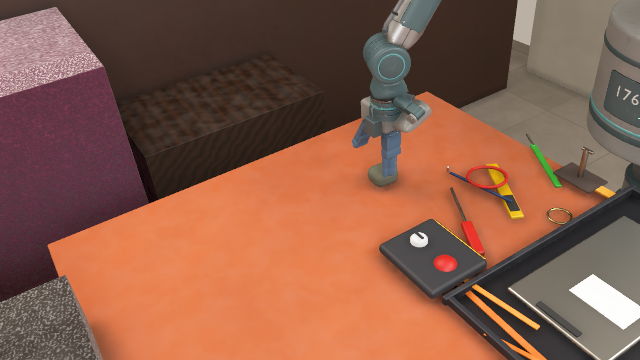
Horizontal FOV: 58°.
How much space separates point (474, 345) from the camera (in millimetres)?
899

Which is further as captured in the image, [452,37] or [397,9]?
[452,37]

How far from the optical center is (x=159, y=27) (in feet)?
6.108

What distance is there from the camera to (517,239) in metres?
1.079

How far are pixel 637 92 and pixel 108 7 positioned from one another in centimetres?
144.8

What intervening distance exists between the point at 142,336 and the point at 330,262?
13.77 inches

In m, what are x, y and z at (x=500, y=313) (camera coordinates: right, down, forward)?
(0.294, 0.217, 0.940)

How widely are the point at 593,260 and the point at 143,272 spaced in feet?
2.663

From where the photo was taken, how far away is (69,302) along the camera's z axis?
874 millimetres

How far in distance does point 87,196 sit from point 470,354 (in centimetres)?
99.3

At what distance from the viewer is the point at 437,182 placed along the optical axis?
4.056 feet

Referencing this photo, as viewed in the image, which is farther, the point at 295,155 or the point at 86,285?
the point at 295,155

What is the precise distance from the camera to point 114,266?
1.104 metres

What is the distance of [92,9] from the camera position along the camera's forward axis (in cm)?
172.6

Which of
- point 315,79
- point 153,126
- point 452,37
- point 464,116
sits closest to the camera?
point 464,116

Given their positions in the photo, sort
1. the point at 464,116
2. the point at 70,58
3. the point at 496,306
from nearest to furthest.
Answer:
the point at 496,306, the point at 70,58, the point at 464,116

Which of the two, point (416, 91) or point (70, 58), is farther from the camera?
point (416, 91)

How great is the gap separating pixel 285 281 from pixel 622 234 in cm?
61.7

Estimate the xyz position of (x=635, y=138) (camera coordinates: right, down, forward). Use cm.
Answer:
(63.5, -8.3, 116.2)

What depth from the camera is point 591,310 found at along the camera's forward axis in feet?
3.013

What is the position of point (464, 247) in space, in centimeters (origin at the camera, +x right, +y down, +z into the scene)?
(25.8, 12.0, 103.1)

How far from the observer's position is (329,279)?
1.035 meters

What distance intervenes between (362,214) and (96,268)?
52.7 cm
